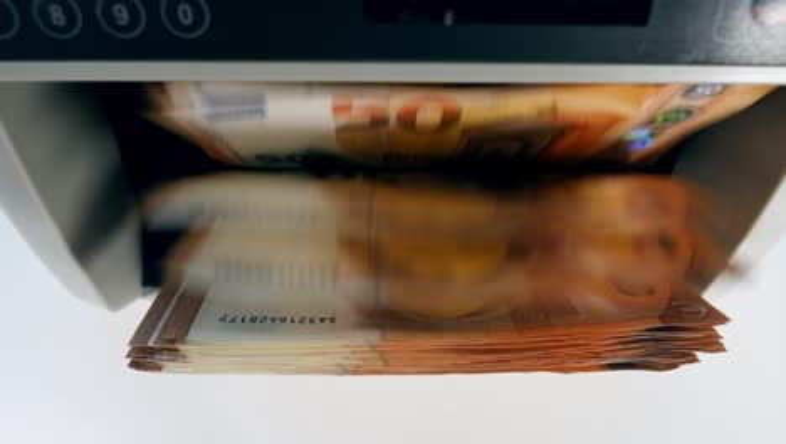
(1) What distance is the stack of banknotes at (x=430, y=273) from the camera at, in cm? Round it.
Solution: Around 26 cm.
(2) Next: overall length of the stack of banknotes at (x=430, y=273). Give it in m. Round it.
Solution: I make the stack of banknotes at (x=430, y=273) about 0.14 m.
